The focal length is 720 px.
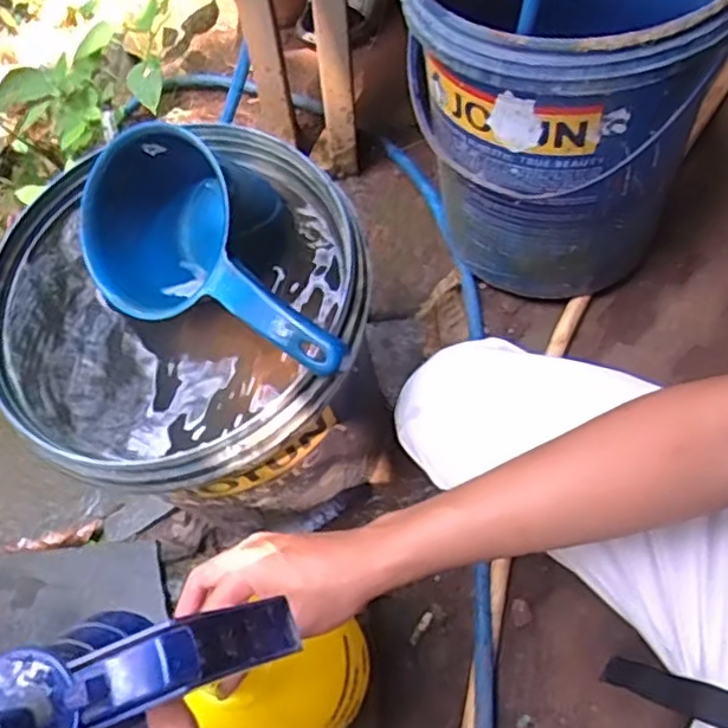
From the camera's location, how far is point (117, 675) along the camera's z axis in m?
0.286

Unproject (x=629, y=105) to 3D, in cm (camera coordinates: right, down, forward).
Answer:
(23.0, -22.5, 61.8)

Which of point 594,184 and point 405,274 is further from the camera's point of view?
point 405,274

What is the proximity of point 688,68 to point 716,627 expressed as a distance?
425mm

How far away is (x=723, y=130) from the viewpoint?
3.611 ft

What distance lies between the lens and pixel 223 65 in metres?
1.134

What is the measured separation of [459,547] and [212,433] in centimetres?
20.3

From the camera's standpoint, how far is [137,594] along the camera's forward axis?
2.465 feet

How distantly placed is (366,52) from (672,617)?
0.951 m

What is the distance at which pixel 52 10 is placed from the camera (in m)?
1.775

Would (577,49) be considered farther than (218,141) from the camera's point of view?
No

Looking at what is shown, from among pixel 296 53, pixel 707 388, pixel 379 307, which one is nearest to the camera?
pixel 707 388

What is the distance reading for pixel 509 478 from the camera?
45.1cm

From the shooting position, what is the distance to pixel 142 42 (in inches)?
41.82

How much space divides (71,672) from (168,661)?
1.70 inches

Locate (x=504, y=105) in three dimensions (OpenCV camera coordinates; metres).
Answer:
(0.127, -0.234, 0.640)

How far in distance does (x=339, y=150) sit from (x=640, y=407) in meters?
0.656

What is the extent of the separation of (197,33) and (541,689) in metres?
1.085

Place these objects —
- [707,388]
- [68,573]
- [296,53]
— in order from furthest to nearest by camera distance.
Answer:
1. [296,53]
2. [68,573]
3. [707,388]

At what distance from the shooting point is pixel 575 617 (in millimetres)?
769

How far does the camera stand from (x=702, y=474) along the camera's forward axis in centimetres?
41.6

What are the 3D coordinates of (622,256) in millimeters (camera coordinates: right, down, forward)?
(306, -129, 854)

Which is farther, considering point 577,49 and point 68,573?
point 68,573
